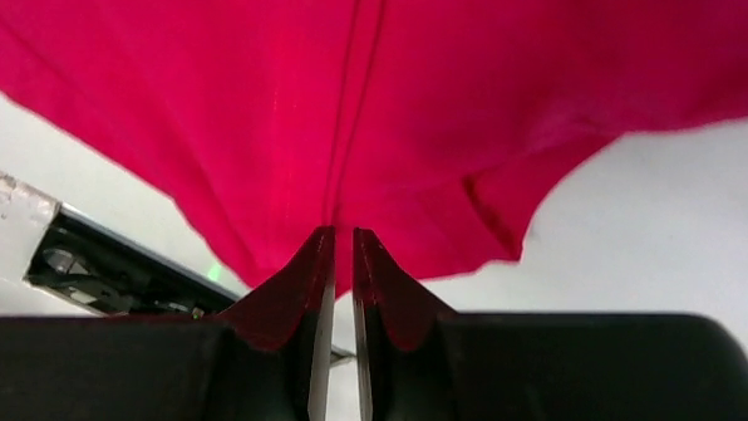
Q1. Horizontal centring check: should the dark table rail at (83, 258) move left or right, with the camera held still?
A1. right

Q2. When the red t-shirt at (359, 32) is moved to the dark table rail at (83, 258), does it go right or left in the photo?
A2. left

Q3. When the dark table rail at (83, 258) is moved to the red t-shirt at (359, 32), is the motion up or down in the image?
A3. up

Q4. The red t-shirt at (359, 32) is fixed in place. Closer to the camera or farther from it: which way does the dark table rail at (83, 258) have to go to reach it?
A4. closer

